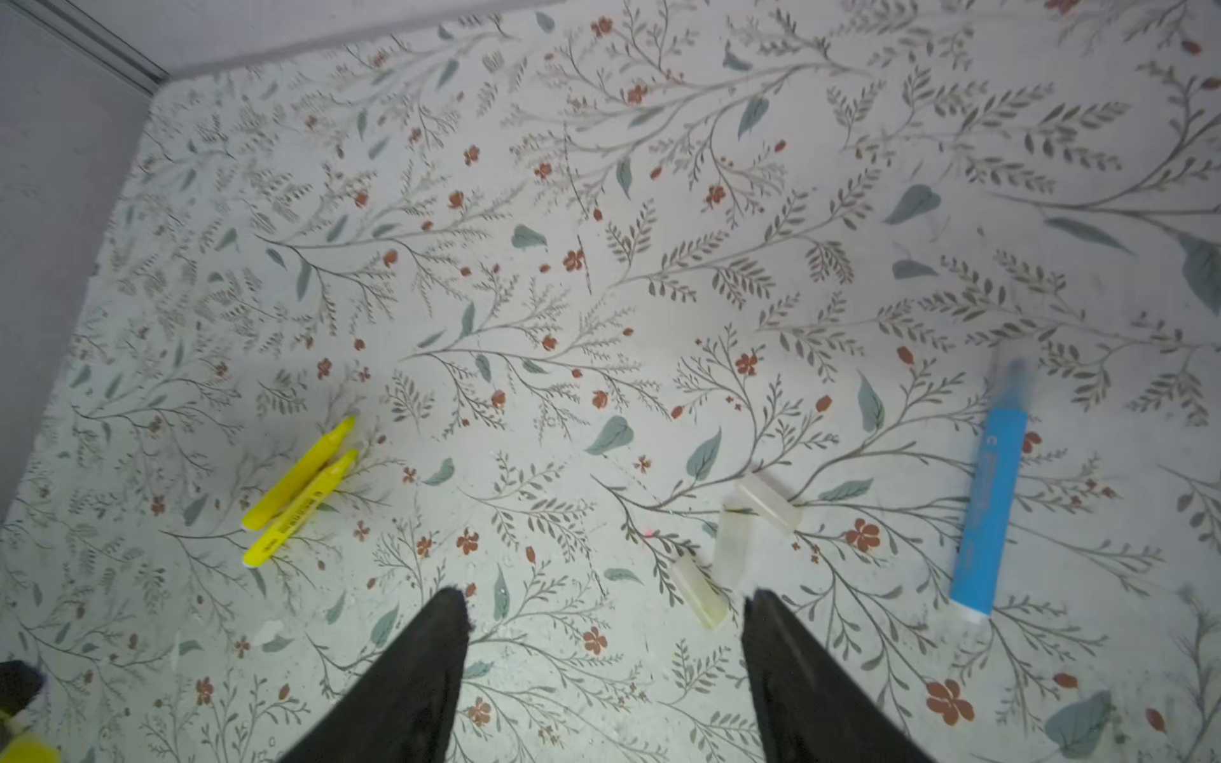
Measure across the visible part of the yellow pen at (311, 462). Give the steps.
Physical size ≈ 11.8 cm
Endpoints: (247, 528), (354, 420)
Size in the image = √((354 - 247)² + (528 - 420)²) = 152 px
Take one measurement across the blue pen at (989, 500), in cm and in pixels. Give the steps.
Physical size ≈ 13.7 cm
Endpoints: (967, 617), (1021, 340)
Size in the image = √((1021 - 967)² + (617 - 340)²) = 282 px
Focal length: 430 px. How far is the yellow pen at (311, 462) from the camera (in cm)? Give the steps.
Distance = focal length × physical size / size in the image = 430 × 11.8 / 152 = 33.4 cm
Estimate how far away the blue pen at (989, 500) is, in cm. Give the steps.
Distance = focal length × physical size / size in the image = 430 × 13.7 / 282 = 20.9 cm
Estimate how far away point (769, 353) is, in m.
0.266
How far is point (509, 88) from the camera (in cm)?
37.5
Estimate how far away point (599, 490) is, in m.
0.280
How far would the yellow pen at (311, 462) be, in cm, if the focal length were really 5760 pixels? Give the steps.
Distance = focal length × physical size / size in the image = 5760 × 11.8 / 152 = 447.2 cm
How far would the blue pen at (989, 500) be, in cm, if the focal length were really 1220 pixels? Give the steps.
Distance = focal length × physical size / size in the image = 1220 × 13.7 / 282 = 59.3 cm
